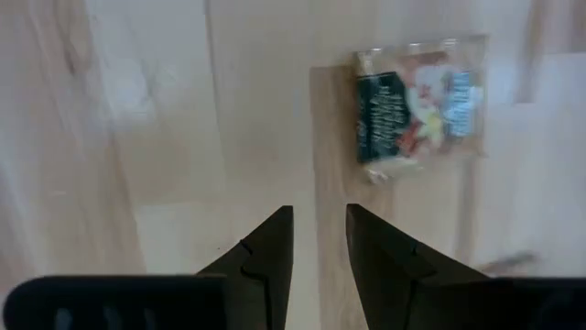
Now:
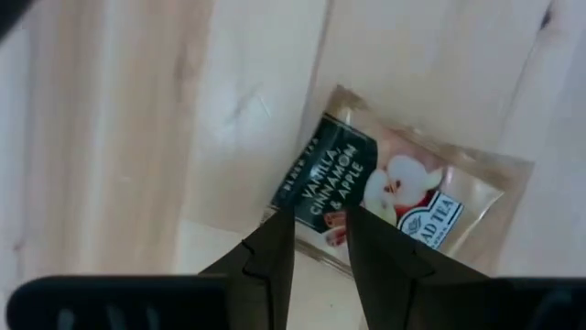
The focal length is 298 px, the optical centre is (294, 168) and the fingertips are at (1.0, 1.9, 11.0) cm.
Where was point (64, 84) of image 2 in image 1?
out of view
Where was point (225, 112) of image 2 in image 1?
[139, 93]
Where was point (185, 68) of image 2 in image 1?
[77, 61]
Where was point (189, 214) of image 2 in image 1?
[138, 200]
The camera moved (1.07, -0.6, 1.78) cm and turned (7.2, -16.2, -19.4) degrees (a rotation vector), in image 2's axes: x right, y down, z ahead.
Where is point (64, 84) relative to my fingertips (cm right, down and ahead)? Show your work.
Same point in image 1: out of view, so can't triangulate
Estimated depth ≈ 12.4 cm
Right of the camera = (x - centre x) × depth / focal length = (64 - 294) × 12.4 / 298 = -9.6 cm
Down from the camera = (y - centre y) × depth / focal length = (84 - 168) × 12.4 / 298 = -3.5 cm
Offset = (right, down, depth) - fingertips = (-9.6, -3.5, 12.4) - (1.0, 1.9, 11.0) = (-10.6, -5.4, 1.4) cm
Between the fingers? no
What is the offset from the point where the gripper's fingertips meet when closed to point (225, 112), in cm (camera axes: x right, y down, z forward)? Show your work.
Same point in image 1: (139, 93)
Lens distortion: small
Without the rotation = (139, 93) rotated by (-7.2, 16.2, 19.4) degrees = (259, 108)
Parallax in x = 259 - 225 = 34 px
Pixels from centre = 259 - 294 = -35 px
Depth = (focal length × move right - pixels from centre × move ahead) / parallax = (298 × 1.07 - (-35) × 1.78) / 34 = (318.86 - (-62.3)) / 34 = 381.16 / 34 = 11.2 cm
Right of the camera = (x - centre x) × depth / focal length = (225 - 294) × 11.2 / 298 = -2.6 cm
Down from the camera = (y - centre y) × depth / focal length = (112 - 168) × 11.2 / 298 = -2.1 cm
Offset = (right, down, depth) - fingertips = (-2.6, -2.1, 11.2) - (1.0, 1.9, 11.0) = (-3.6, -4.0, 0.2) cm
Between the fingers? no
